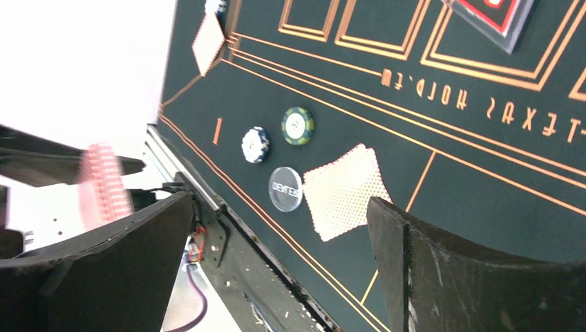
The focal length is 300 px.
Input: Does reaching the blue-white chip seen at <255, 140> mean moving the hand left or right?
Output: left
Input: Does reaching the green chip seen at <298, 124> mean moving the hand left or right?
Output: right
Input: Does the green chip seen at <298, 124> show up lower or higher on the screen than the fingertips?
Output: higher
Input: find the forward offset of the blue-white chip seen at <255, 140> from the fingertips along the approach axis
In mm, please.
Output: 171 millimetres
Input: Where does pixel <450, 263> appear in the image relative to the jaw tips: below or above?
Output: below
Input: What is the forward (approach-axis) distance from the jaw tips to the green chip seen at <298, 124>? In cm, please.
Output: 15.1 centimetres
